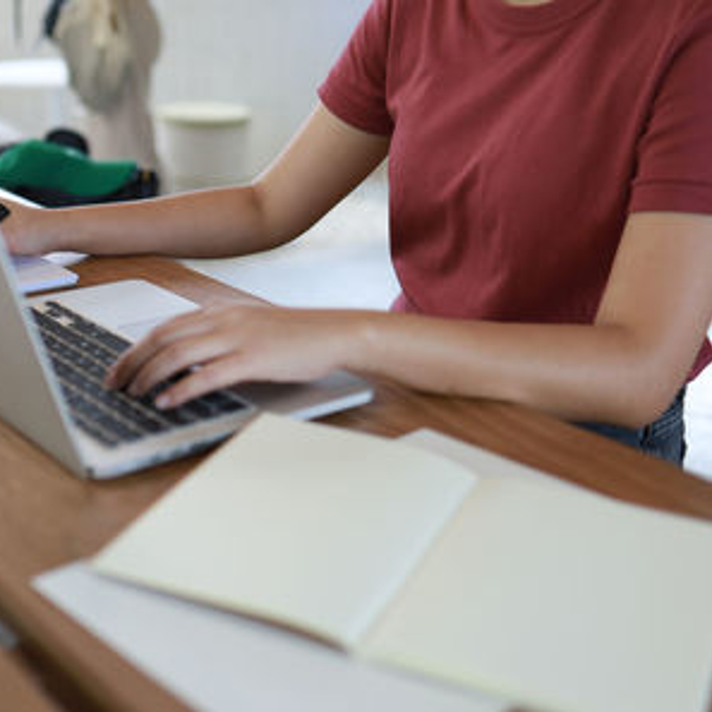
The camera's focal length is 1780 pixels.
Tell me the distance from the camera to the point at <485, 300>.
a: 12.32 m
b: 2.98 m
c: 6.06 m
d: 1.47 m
d
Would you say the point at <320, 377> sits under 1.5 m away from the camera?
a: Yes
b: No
a
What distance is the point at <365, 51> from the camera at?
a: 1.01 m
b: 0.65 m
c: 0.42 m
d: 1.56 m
d
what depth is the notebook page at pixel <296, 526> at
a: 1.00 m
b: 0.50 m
a
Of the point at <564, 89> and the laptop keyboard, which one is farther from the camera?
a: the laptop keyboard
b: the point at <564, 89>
b
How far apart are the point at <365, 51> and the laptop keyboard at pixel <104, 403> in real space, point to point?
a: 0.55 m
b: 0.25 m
a
